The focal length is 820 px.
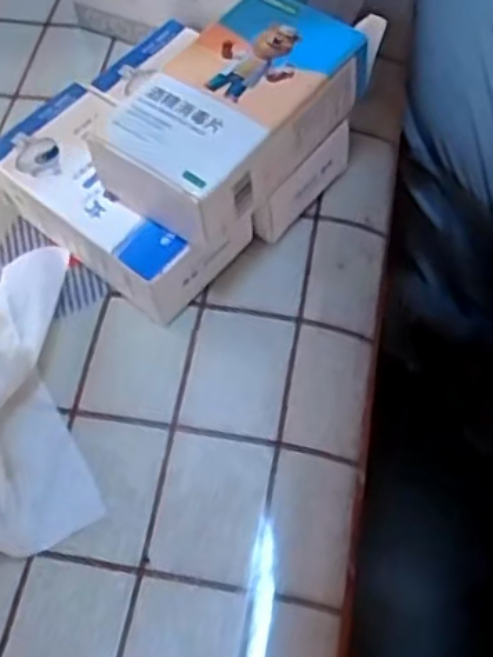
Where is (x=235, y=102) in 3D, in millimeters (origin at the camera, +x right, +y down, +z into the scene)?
(-4, -83, 294)

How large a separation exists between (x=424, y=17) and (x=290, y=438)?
1.138ft

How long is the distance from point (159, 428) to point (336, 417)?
0.067 m

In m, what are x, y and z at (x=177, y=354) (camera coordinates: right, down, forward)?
(-0.027, 0.010, 0.327)

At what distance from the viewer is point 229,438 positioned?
31.1 cm

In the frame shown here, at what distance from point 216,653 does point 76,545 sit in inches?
2.39

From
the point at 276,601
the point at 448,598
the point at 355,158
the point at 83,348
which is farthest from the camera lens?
the point at 448,598

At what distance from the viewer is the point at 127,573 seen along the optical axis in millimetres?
297

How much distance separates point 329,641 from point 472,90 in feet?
1.230

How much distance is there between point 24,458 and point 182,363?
0.068m

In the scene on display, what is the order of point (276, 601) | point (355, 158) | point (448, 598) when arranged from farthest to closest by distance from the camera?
point (448, 598)
point (355, 158)
point (276, 601)

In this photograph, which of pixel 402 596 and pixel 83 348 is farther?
pixel 402 596

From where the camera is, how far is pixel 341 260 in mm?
344

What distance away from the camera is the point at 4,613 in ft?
0.975

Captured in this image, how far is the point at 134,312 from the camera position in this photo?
337 millimetres

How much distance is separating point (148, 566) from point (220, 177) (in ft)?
0.449

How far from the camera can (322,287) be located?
336 mm

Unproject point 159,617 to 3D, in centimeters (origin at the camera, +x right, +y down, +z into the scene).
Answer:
(-2.9, 9.6, 29.1)

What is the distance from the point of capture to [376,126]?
378mm

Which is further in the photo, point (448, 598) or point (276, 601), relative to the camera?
point (448, 598)

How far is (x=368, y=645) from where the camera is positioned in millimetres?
758

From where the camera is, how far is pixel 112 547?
0.300 metres

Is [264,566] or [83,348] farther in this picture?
[83,348]
